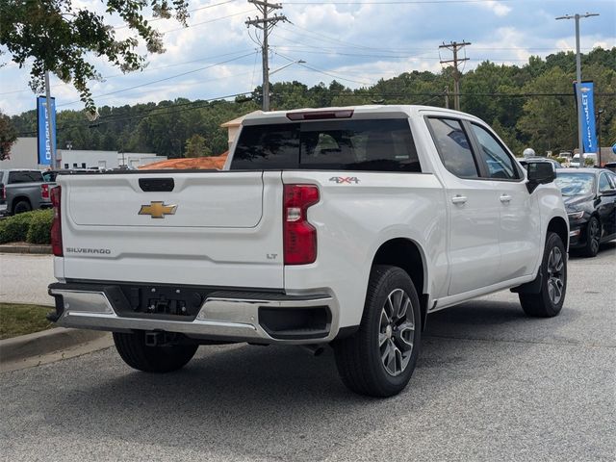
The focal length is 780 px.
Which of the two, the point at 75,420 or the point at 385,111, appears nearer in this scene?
the point at 75,420

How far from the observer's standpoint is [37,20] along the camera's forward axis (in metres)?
7.57

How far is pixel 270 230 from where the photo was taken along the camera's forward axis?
4.67 metres

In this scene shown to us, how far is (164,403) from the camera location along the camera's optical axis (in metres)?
5.47

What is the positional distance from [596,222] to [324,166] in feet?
31.6

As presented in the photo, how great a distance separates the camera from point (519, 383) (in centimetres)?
569

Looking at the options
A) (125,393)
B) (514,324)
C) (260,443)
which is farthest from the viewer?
(514,324)

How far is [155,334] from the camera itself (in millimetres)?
5062

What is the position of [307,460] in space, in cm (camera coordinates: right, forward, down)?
(0, 427, 125)

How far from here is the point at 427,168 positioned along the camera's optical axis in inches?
242

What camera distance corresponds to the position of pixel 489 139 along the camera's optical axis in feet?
24.3

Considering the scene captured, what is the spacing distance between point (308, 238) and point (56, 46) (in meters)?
4.85

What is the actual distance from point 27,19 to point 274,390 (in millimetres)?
4366

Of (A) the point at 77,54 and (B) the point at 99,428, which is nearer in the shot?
(B) the point at 99,428

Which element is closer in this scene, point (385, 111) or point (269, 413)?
point (269, 413)

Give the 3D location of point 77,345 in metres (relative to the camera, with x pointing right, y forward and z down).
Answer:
(-2.16, 7.33, 1.07)

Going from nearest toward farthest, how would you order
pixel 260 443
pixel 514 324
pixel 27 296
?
pixel 260 443, pixel 514 324, pixel 27 296

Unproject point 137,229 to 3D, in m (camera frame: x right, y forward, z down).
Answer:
(-1.12, 5.13, -0.01)

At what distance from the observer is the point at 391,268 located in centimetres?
542

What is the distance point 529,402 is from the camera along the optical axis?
5215 mm

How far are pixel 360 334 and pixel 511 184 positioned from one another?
2.96 metres

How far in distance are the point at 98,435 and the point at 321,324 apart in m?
1.54

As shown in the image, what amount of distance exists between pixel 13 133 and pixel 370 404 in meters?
56.3
